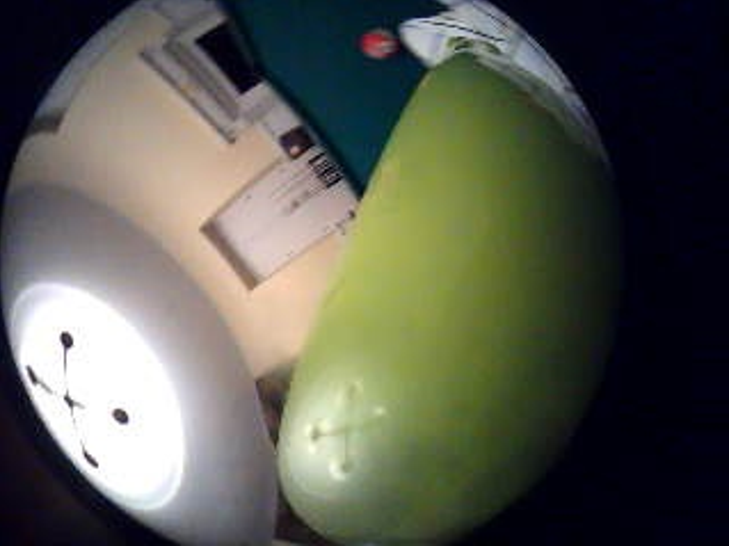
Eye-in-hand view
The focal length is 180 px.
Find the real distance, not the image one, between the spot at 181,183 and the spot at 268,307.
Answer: approximately 248.8 centimetres
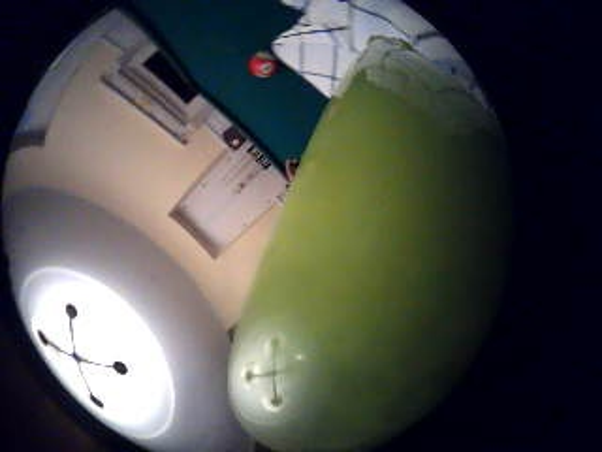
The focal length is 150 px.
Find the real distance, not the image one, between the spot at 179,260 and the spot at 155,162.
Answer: approximately 236.5 centimetres
